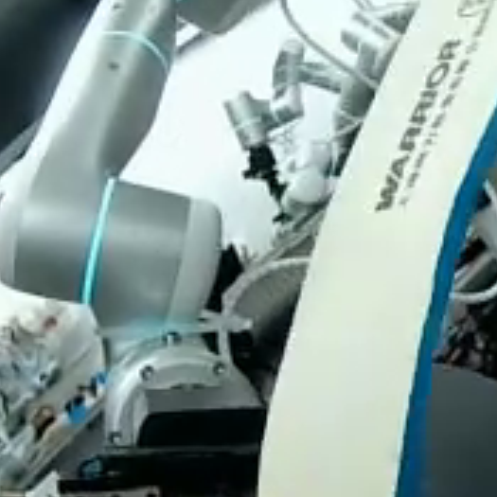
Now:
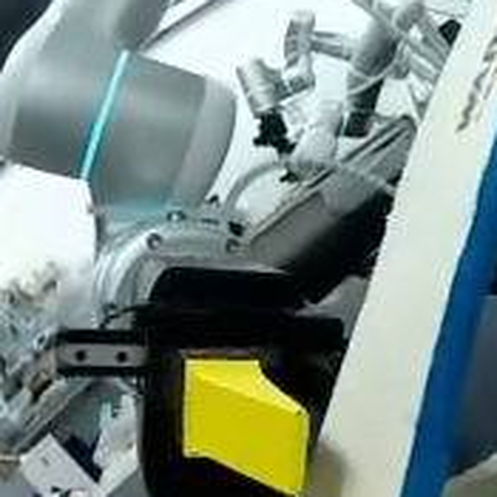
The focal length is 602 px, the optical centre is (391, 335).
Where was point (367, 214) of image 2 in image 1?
hidden
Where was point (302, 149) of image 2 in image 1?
[293, 189]
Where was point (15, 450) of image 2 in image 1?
[21, 486]
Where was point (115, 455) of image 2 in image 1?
out of view
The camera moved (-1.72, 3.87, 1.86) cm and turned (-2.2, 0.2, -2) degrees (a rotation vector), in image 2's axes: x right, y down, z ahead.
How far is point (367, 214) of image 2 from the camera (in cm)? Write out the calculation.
Same point in image 1: hidden, so can't triangulate
Depth ≈ 127.4 cm
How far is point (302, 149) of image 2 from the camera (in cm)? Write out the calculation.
Same point in image 1: (293, 189)
Lens distortion: too large to triangulate
Depth ≈ 152.2 cm
